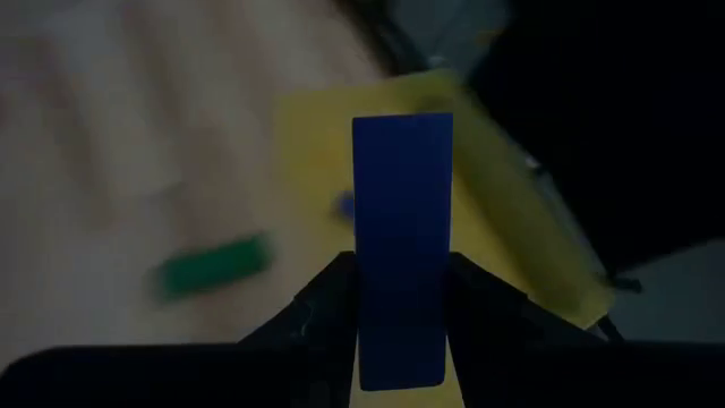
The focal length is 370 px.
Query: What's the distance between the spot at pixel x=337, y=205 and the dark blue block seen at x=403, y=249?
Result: 232 mm.
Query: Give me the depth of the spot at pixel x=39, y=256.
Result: 234 mm.
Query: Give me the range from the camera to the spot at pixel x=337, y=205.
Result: 322 mm.
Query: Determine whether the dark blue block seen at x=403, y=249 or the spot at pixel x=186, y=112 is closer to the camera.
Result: The dark blue block seen at x=403, y=249.
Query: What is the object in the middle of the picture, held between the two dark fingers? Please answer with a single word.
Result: Block
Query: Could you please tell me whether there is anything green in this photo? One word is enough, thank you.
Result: Yes
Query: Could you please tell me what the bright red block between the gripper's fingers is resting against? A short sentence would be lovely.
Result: The block between the gripper's fingers is actually dark blue, not bright red.
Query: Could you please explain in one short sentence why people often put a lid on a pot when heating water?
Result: A lid keeps heat in, so the water boils sooner.
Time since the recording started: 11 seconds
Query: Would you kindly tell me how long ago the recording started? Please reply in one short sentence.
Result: The recording started 11 seconds ago.
